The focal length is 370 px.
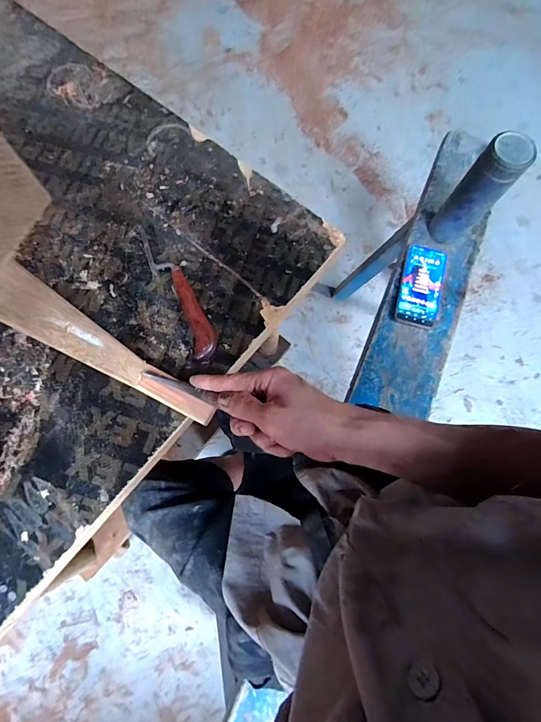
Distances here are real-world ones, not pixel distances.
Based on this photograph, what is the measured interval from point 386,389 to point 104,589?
916mm

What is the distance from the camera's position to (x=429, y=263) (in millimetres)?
707

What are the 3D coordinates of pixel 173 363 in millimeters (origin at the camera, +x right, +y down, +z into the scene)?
(-116, 2, 434)

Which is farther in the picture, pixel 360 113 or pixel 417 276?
pixel 360 113

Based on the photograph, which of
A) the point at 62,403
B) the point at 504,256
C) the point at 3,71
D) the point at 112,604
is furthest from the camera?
the point at 504,256

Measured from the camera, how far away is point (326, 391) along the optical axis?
1.135 m

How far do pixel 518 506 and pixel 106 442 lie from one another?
380mm

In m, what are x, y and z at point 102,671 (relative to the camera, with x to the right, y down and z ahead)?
(-0.427, 0.789, 0.939)

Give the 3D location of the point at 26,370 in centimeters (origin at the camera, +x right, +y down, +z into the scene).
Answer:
(-28.9, 1.1, 42.4)

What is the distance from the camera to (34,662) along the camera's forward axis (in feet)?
3.060

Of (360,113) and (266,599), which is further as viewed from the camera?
(360,113)

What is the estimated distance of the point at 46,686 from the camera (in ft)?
3.021

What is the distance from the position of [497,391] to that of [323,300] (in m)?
0.597

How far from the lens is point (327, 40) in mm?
1442

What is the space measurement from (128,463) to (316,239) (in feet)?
1.178

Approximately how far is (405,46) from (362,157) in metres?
0.560

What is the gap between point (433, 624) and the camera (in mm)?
239

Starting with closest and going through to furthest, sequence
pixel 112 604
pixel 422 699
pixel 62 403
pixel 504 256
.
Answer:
pixel 422 699, pixel 62 403, pixel 112 604, pixel 504 256

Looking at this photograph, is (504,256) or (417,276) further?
(504,256)

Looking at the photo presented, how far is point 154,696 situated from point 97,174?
1183 mm

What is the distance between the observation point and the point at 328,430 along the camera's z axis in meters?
0.314

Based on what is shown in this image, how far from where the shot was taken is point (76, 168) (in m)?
0.489

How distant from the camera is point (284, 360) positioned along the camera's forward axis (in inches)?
45.57
